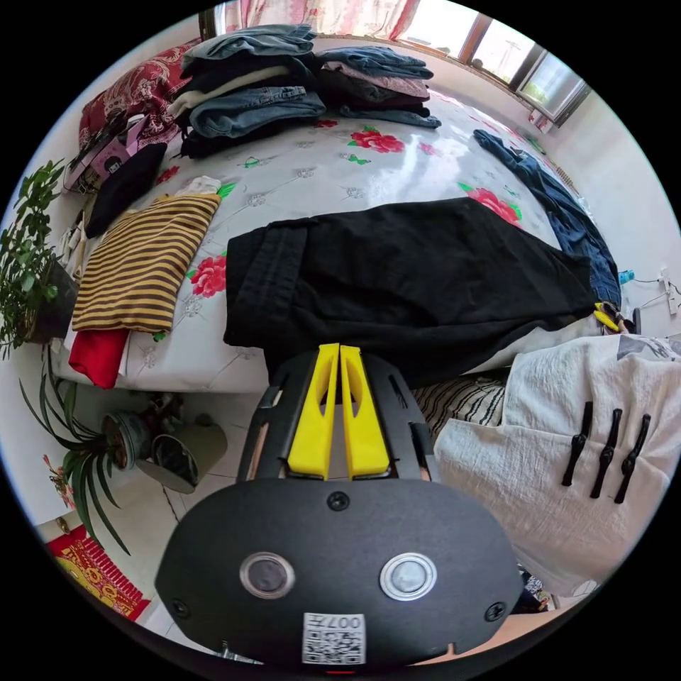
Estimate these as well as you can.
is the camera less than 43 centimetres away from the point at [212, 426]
no
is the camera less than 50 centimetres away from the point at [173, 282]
yes
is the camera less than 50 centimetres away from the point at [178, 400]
no
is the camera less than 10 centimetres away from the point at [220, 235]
no
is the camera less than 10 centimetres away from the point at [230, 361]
no
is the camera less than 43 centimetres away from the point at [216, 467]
no
